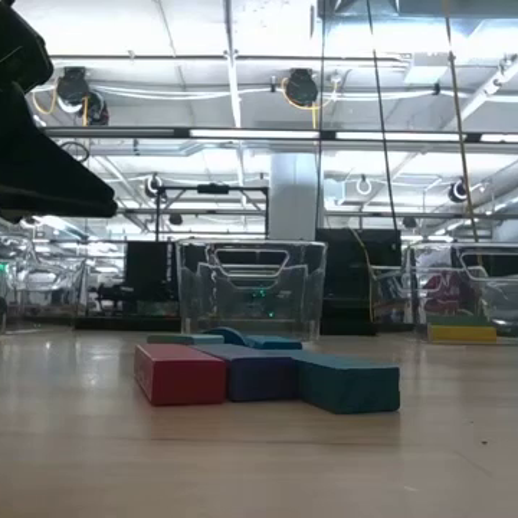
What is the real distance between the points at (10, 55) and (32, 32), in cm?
1.9
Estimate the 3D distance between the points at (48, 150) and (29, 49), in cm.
7.8
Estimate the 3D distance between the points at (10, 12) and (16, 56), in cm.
2.5
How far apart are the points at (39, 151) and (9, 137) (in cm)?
1.8
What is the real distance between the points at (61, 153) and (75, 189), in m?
0.022
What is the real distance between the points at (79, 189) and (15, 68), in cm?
9.8
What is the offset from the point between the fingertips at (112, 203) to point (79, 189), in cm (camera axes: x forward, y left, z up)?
-2.5, 1.3, 0.6
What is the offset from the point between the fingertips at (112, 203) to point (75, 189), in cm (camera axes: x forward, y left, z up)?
-2.6, 1.5, 0.5
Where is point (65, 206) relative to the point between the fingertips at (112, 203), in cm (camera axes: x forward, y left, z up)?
1.0, 3.4, -0.1
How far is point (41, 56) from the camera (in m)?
0.312
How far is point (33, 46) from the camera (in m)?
0.298
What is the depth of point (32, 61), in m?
0.308
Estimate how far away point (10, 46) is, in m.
0.281
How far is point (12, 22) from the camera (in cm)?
28.4
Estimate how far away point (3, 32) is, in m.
0.282
